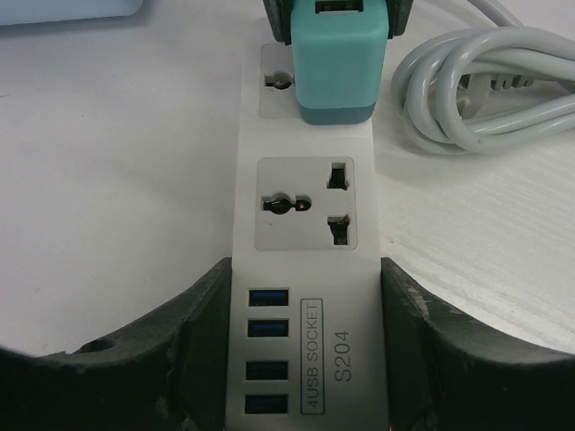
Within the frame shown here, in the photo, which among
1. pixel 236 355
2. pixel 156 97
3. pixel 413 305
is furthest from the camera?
pixel 156 97

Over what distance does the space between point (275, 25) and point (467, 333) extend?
90mm

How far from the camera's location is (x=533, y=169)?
0.540 ft

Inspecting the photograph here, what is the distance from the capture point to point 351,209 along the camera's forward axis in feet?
0.43

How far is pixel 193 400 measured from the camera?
0.292 feet

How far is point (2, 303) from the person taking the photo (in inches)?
6.50

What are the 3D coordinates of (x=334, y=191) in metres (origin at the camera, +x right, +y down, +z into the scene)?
(0.016, -0.008, 0.134)

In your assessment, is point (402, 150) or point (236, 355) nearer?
point (236, 355)

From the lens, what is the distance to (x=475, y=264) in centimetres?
15.4

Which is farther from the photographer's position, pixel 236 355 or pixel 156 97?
pixel 156 97

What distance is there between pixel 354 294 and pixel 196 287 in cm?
4.8

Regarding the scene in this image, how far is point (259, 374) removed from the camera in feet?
0.39

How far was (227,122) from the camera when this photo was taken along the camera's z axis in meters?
0.18

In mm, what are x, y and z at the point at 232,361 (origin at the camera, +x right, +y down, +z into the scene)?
(-16, 44, 120)

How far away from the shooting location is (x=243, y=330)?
0.12 metres

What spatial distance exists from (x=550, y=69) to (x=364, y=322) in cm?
11.5

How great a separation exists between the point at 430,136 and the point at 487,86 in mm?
38

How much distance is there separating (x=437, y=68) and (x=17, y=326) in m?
0.18

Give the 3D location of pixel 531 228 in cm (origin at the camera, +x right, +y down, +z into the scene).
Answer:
(10.0, 0.5, 15.6)

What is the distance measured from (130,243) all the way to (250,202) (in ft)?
0.21

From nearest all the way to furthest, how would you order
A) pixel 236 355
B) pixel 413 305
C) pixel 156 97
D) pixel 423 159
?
1. pixel 413 305
2. pixel 236 355
3. pixel 423 159
4. pixel 156 97

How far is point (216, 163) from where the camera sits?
0.18 meters

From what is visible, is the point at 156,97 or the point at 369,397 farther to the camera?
the point at 156,97
